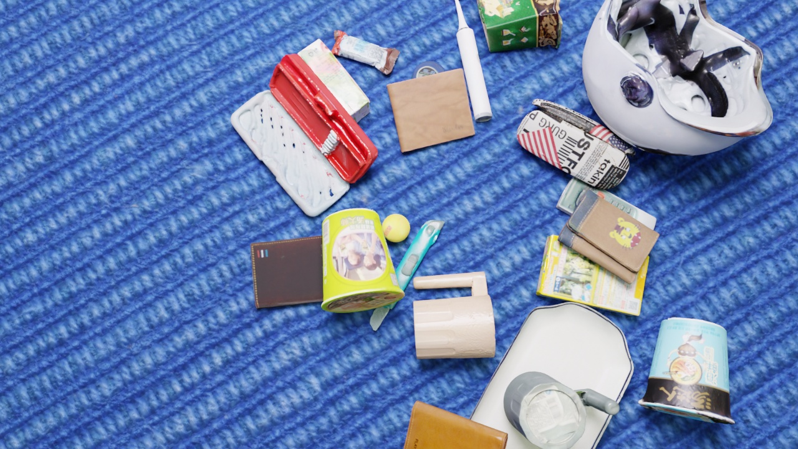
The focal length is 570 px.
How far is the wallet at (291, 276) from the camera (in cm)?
82.1
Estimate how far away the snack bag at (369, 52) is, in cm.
86.3
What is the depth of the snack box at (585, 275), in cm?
80.4
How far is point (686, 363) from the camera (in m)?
0.697
